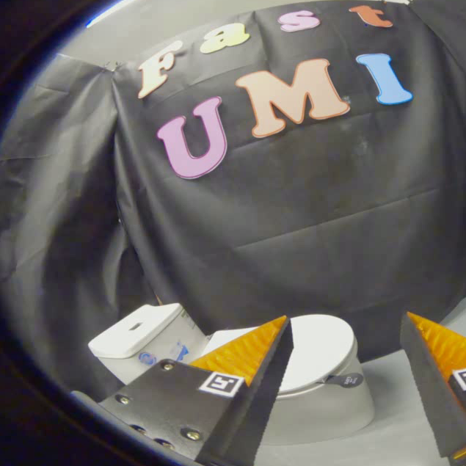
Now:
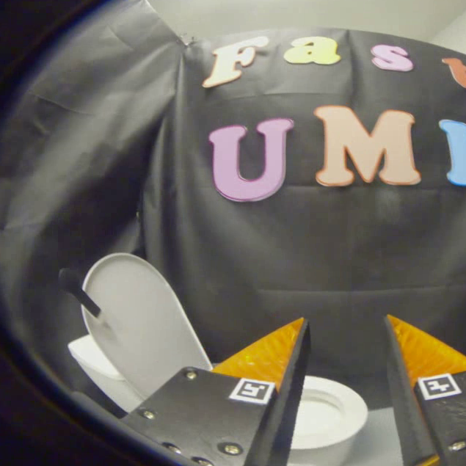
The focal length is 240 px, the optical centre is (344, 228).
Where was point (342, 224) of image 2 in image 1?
[288, 167]
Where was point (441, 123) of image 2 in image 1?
[358, 59]
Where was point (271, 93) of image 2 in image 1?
[197, 82]
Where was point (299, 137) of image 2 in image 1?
[230, 108]
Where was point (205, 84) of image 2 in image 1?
[139, 95]
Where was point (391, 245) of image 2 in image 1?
[340, 173]
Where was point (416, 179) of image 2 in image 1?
[345, 109]
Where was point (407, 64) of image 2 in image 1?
[314, 22]
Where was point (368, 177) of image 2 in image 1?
[298, 119]
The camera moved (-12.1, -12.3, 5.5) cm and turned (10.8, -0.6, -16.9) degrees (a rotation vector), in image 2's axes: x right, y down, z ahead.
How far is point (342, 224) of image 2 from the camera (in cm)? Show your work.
In image 1: (288, 167)
Lens distortion: too large to triangulate
Estimated depth: about 78.6 cm
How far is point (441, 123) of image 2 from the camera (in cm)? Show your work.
In image 1: (358, 59)
Lens distortion: too large to triangulate
Estimated depth: about 84.9 cm
